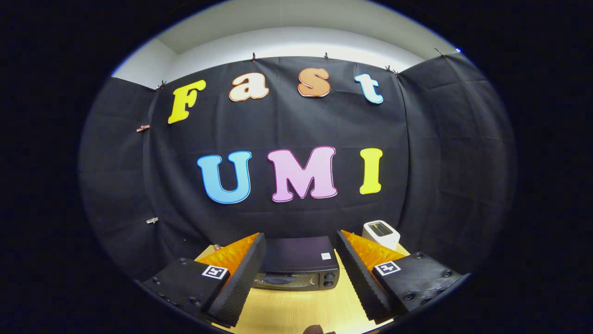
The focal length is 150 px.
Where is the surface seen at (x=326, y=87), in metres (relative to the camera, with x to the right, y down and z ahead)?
(0.158, -0.577, 0.786)

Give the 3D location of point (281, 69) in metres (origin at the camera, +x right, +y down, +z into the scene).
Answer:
(-0.124, -0.729, 0.743)

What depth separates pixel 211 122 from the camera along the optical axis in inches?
28.70

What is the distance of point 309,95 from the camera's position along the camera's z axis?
30.75 inches

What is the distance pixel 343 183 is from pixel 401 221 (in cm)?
65.7

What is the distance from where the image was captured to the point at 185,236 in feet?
2.40

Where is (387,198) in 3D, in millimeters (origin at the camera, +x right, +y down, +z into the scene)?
(599, 229, 882)

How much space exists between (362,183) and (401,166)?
35.5cm

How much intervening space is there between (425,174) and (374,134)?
534mm

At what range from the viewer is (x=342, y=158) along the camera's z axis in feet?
2.71

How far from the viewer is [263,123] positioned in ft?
2.53

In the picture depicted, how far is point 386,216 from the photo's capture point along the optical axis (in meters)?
0.89

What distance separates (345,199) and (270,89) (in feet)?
2.86

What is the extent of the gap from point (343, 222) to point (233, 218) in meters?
0.69

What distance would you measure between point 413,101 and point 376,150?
62.6cm

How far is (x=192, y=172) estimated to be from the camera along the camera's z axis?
0.74 meters

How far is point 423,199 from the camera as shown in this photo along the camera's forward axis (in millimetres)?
804

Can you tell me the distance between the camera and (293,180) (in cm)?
80.8
